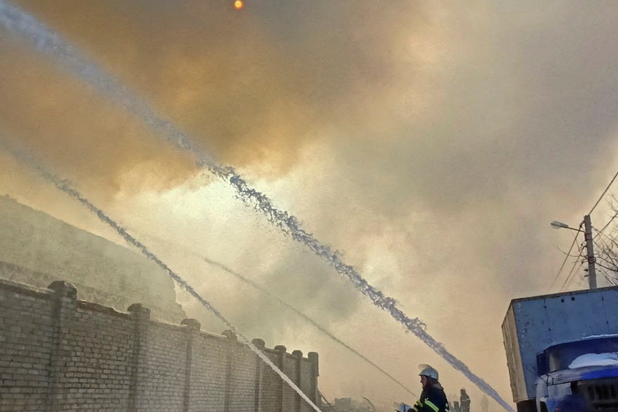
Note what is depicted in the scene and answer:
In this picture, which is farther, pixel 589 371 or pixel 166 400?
pixel 166 400

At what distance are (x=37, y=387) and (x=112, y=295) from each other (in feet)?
84.2

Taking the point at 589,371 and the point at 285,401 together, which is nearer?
the point at 589,371

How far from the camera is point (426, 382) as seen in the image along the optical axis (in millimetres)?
8764

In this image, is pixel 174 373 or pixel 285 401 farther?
pixel 285 401

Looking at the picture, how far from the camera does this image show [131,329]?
1457cm

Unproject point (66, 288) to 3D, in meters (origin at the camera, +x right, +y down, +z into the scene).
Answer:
(-5.49, 1.87, 11.92)

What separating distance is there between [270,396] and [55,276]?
50.3 feet

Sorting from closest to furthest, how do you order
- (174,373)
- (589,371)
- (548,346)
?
(589,371) < (548,346) < (174,373)

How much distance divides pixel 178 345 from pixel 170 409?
6.65 ft

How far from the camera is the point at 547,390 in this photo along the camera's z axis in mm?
12291

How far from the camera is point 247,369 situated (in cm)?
2291

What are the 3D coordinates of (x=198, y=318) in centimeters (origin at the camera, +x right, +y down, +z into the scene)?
(-929, 944, 4538)

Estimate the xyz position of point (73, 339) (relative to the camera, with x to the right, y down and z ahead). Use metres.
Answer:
(-5.48, 3.11, 12.13)

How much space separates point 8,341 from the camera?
33.5 feet

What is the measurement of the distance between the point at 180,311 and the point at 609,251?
33835 millimetres

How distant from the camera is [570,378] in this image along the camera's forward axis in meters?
11.4

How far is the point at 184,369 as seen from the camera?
56.8ft

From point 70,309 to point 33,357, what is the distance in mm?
1489

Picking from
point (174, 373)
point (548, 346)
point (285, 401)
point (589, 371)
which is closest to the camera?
point (589, 371)

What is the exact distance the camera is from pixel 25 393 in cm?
1044

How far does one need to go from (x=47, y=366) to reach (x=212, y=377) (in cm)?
897

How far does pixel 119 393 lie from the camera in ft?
44.9
